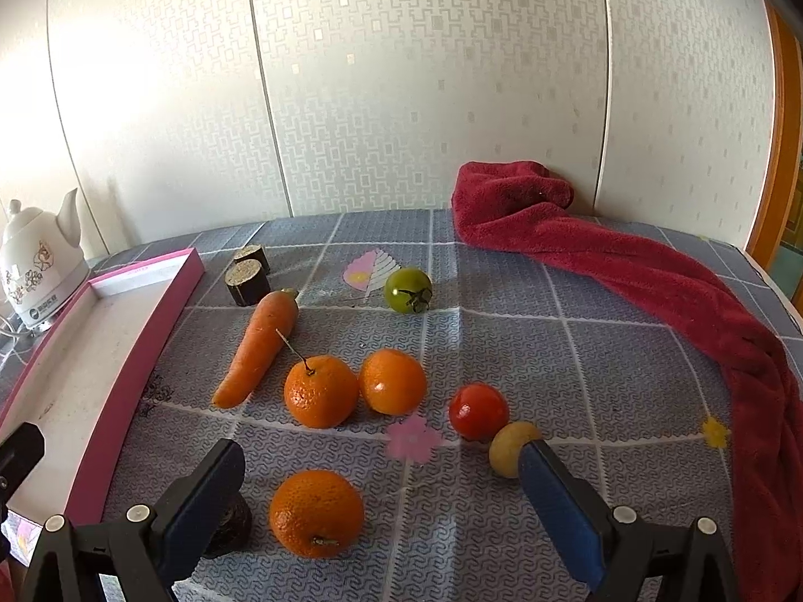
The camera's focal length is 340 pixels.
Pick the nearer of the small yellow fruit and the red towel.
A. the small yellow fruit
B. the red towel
A.
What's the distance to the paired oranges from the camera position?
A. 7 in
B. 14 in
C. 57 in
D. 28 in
A.
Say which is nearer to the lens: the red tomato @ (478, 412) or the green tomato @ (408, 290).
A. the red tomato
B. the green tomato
A.
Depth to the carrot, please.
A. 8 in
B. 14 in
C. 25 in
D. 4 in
A.
